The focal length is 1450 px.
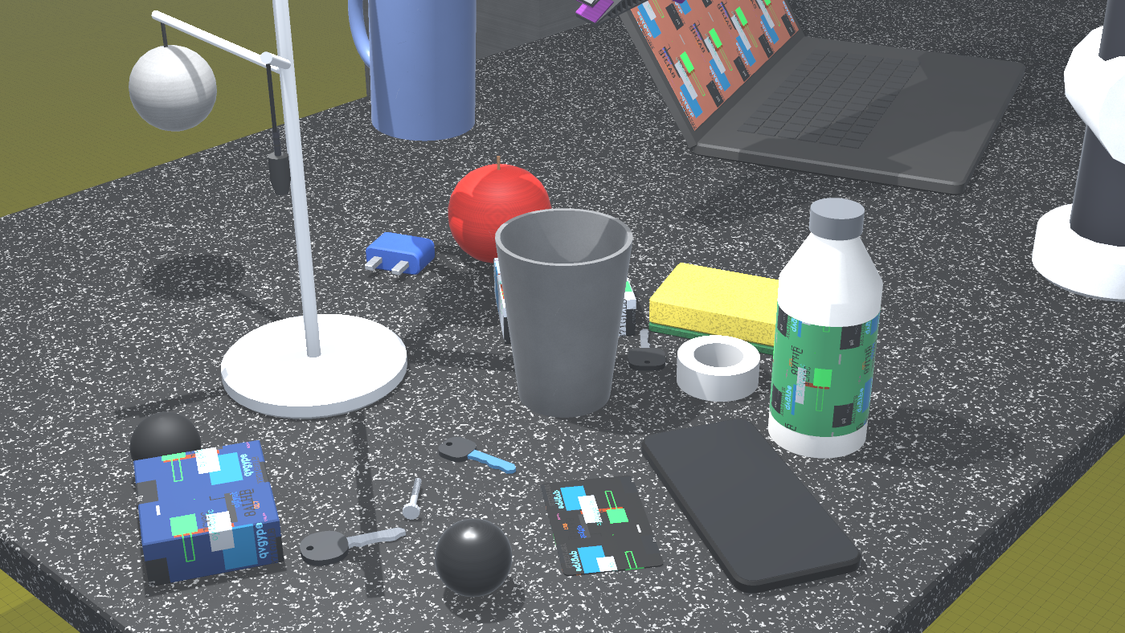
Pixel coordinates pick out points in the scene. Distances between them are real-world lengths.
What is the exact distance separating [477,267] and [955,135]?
483 millimetres

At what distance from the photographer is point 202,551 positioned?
2.474 feet

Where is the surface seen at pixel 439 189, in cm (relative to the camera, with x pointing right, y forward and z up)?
(-10.3, 122.4, 10.8)

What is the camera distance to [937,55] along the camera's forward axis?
1.503 m

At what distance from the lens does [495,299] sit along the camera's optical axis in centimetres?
104.4

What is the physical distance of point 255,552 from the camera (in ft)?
2.507

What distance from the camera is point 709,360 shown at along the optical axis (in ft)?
3.120

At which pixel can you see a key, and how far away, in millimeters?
(339, 545), 780 millimeters

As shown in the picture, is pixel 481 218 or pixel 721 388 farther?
pixel 481 218

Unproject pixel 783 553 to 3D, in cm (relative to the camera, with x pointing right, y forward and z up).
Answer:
(11.6, 76.5, -12.5)

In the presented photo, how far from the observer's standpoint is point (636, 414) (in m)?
0.903

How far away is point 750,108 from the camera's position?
53.65 inches

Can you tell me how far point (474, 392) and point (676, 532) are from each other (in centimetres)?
19.2

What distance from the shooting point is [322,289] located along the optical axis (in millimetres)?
1058

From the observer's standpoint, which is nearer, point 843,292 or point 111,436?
point 843,292

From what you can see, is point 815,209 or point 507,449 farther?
point 507,449

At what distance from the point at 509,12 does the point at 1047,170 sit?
1.763 m

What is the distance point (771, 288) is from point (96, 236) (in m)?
0.533

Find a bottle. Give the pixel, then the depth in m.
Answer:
(825, 336), 0.822 m
